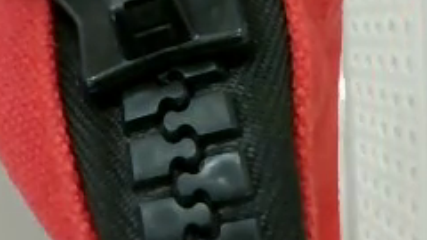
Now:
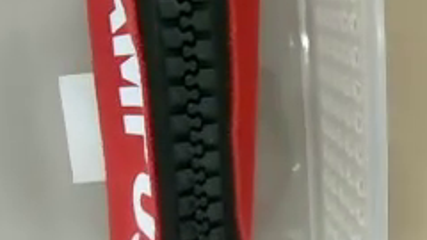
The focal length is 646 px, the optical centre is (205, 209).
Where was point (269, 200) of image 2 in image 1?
out of view
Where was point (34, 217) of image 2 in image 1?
out of view
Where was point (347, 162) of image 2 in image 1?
out of view
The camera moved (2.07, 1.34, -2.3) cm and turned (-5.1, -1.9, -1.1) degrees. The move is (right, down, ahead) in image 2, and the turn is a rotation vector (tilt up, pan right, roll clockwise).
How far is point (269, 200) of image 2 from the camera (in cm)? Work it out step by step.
Same point in image 1: out of view, so can't triangulate
Depth ≈ 30.3 cm
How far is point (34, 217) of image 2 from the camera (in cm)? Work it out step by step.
Same point in image 1: out of view, so can't triangulate
Depth ≈ 30.1 cm
